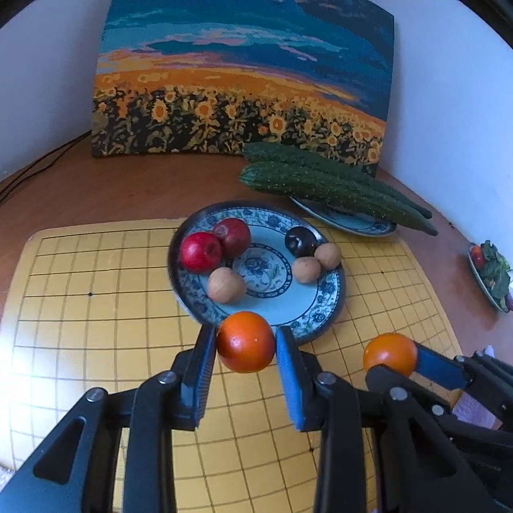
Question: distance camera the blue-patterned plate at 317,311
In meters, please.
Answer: Somewhere near 0.182m.

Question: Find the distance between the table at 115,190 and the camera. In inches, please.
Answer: Approximately 9.7in.

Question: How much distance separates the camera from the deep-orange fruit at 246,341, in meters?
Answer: Somewhere near 0.110m.

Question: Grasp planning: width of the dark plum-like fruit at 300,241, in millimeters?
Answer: Roughly 29mm.

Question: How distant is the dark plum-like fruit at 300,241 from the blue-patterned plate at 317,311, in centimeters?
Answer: approx 6.1cm

